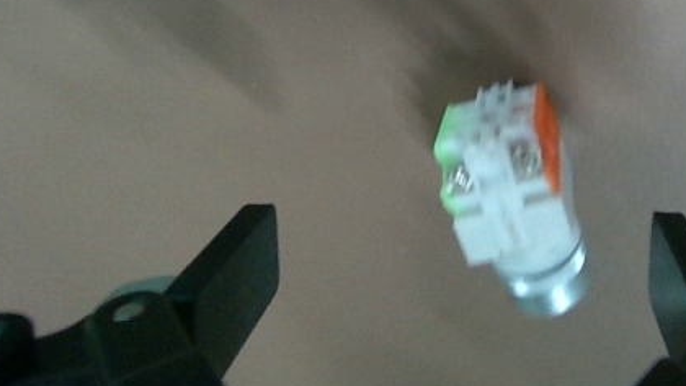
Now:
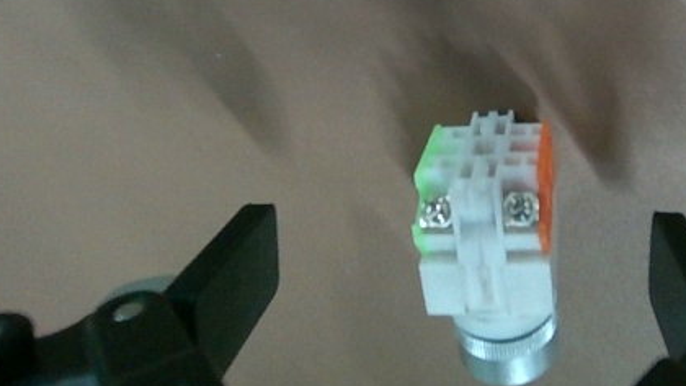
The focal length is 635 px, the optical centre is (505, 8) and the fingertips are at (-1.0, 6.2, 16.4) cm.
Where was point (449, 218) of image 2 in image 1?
[469, 180]
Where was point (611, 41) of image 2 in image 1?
[574, 7]
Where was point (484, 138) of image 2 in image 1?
[488, 107]
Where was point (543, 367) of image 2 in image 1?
[581, 293]
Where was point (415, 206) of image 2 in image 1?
[440, 176]
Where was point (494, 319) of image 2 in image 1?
[526, 258]
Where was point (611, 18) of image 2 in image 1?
out of view
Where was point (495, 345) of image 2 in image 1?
[534, 281]
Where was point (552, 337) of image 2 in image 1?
[584, 265]
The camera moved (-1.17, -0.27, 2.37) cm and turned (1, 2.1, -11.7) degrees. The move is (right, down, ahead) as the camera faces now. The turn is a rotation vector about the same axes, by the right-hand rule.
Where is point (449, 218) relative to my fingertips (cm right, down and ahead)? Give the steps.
Match in image 1: (469, 180)
Lens distortion: small
With the camera's turn undone = (469, 180) rotated by (-1, -2.1, 11.7) degrees = (410, 179)
Shift in x = 410 - 449 = -39 px
Pixels from centre = 410 - 505 = -95 px
Depth = (focal length · move right - pixels from centre · move ahead) / shift = (635 · (-1.17) - (-95) · 2.37) / (-39) = (-742.95 - (-225.15)) / (-39) = -517.8 / (-39) = 13.3 cm
Right of the camera = (x - centre x) · depth / focal length = (449 - 505) · 13.3 / 635 = -1.2 cm
Down from the camera = (y - centre y) · depth / focal length = (218 - 8) · 13.3 / 635 = 4.4 cm
From the fingertips = (right, down, depth) - fingertips = (-1.2, 4.4, 13.3) - (-1.0, 6.2, 16.4) = (-0.2, -1.8, -3.1) cm
Would closing now pinch that exact spot? no
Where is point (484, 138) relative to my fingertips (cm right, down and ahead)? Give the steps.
Match in image 1: (488, 107)
Lens distortion: small
With the camera's turn undone = (488, 107) rotated by (-1, -2.1, 11.7) degrees = (444, 111)
Shift in x = 444 - 484 = -40 px
Pixels from centre = 444 - 505 = -61 px
Depth = (focal length · move right - pixels from centre · move ahead) / shift = (635 · (-1.17) - (-61) · 2.37) / (-40) = (-742.95 - (-144.57)) / (-40) = -598.38 / (-40) = 15.0 cm
Right of the camera = (x - centre x) · depth / focal length = (484 - 505) · 15.0 / 635 = -0.5 cm
Down from the camera = (y - centre y) · depth / focal length = (138 - 8) · 15.0 / 635 = 3.1 cm
From the fingertips = (right, down, depth) - fingertips = (-0.5, 3.1, 15.0) - (-1.0, 6.2, 16.4) = (0.5, -3.1, -1.4) cm
Would closing now pinch that exact spot? no
